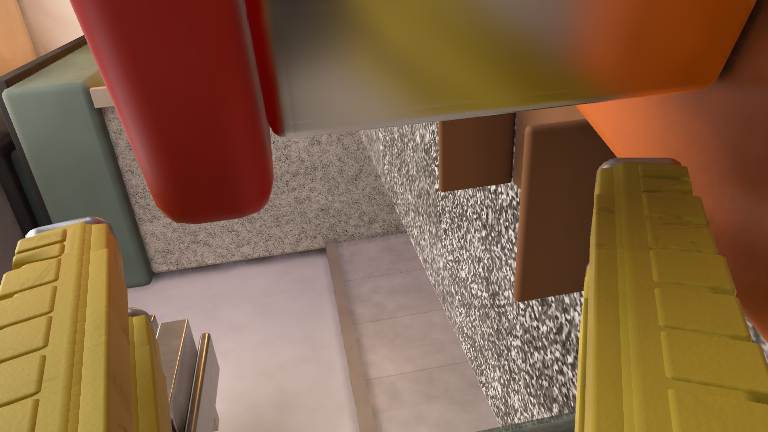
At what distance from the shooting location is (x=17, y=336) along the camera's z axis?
94mm

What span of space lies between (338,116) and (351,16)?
22 mm

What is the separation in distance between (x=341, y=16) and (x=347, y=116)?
0.071 feet

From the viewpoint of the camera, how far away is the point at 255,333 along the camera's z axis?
2828mm

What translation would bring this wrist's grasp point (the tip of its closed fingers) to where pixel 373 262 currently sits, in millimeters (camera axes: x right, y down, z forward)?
(-58, 274, 3109)

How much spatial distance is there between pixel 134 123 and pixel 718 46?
122 millimetres

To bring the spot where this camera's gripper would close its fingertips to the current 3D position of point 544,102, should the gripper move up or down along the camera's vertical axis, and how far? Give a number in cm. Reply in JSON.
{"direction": "up", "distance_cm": 3.6}

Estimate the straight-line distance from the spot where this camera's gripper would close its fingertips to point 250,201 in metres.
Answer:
0.046

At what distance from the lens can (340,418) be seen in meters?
2.295

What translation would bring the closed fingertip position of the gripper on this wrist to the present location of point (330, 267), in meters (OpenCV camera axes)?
(-0.315, 0.298, 3.042)

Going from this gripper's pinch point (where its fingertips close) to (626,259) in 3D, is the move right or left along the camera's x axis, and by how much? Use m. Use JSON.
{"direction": "right", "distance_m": 0.050}

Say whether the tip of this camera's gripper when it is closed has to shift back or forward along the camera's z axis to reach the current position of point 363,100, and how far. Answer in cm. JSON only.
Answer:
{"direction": "back", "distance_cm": 3.7}

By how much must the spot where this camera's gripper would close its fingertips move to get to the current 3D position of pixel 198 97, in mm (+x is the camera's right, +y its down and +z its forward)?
(-25, -31, -58)

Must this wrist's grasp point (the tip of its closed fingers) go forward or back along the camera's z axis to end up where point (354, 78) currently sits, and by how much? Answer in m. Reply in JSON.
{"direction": "back", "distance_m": 0.041}

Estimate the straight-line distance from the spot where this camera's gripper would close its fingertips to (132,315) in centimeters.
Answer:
6.5

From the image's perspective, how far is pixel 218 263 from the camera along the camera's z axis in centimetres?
340.5

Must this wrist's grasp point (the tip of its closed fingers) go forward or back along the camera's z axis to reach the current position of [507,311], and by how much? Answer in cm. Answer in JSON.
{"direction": "forward", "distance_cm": 34.6}

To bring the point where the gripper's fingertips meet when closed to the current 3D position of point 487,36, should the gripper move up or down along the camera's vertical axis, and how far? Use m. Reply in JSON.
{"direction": "up", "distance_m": 0.046}

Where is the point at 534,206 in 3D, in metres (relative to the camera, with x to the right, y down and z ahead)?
(0.074, -0.005, 0.262)

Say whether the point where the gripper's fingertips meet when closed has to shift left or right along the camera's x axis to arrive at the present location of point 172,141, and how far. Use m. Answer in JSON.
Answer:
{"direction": "left", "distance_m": 0.031}
